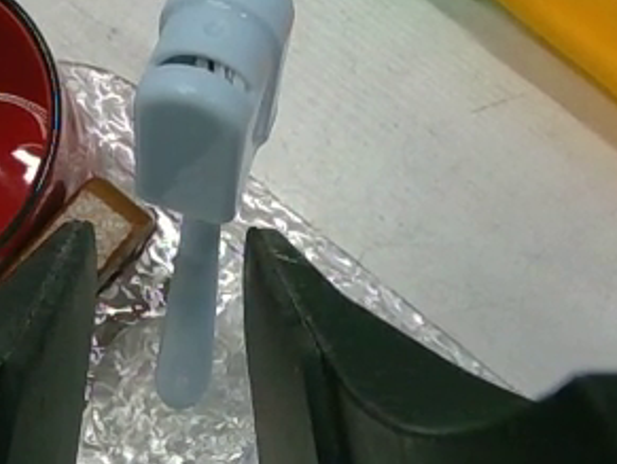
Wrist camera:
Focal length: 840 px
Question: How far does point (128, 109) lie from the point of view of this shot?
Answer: 0.282 m

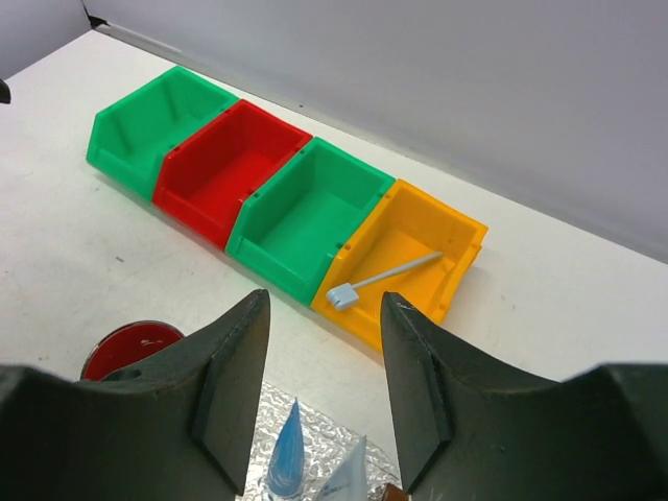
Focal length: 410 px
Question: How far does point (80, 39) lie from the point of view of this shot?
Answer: 0.737 m

